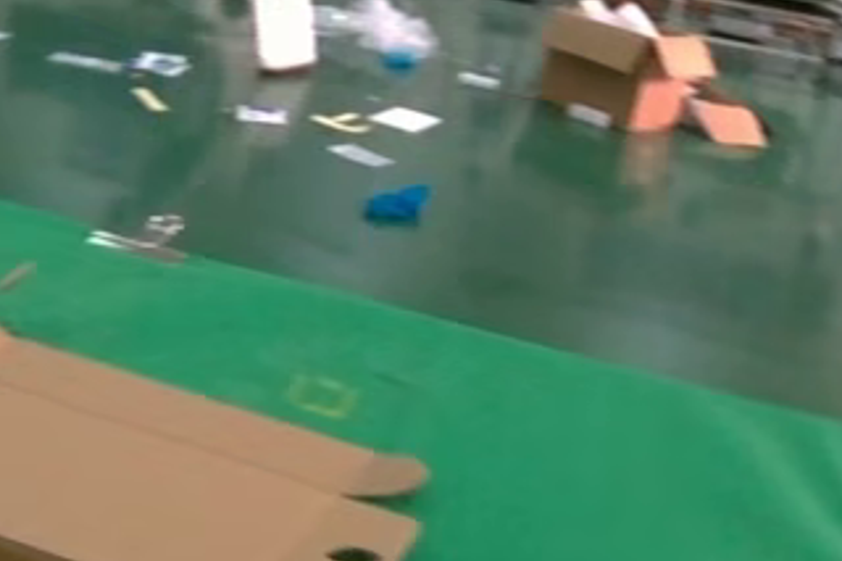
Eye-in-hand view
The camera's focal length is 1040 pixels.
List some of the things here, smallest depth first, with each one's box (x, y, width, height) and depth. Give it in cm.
1. white paper sheet: [371, 108, 71, 26], 392.4 cm
2. open brown cardboard box: [537, 8, 229, 139], 407.6 cm

